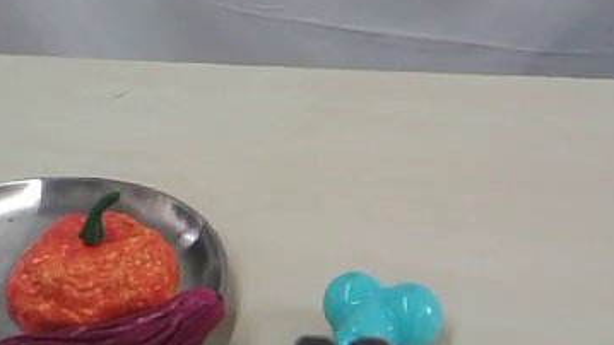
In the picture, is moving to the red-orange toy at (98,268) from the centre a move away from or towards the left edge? towards
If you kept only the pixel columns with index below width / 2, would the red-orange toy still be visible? yes
